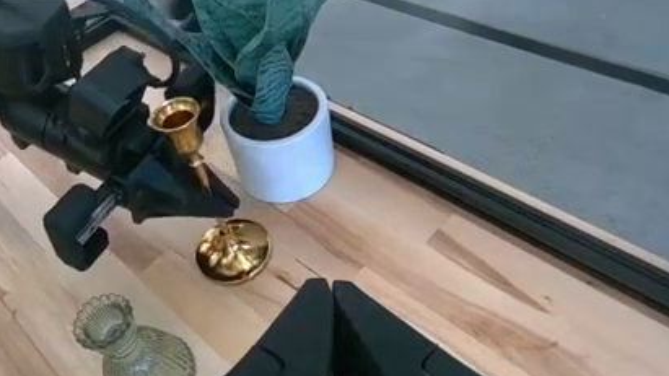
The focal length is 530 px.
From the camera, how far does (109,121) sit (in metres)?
0.331

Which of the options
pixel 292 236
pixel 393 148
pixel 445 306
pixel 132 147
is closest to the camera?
pixel 132 147

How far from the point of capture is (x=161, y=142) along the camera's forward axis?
0.363m

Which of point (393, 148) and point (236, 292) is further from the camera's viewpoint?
point (393, 148)

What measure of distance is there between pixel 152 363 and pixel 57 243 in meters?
0.108

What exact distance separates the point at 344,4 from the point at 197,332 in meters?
2.248

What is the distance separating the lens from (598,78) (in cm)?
191.6

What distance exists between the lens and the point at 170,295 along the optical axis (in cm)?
43.4

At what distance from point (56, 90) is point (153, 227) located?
177mm

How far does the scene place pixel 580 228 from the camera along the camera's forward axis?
0.429 m

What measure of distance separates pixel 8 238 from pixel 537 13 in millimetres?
2184

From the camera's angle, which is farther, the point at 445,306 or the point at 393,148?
the point at 393,148

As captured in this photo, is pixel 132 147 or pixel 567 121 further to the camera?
pixel 567 121

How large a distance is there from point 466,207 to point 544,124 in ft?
4.758

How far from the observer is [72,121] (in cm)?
33.4

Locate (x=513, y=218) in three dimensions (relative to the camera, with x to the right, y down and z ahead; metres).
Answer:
(0.143, 0.026, 0.444)

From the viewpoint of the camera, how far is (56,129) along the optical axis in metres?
0.344

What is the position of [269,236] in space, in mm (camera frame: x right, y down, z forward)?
(-59, 44, 467)

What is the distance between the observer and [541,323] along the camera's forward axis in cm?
39.3

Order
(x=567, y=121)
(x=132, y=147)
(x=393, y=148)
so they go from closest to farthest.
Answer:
(x=132, y=147), (x=393, y=148), (x=567, y=121)

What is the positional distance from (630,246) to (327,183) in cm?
24.9

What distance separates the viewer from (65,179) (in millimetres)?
544

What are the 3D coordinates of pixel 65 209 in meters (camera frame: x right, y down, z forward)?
(-0.185, 0.014, 0.347)
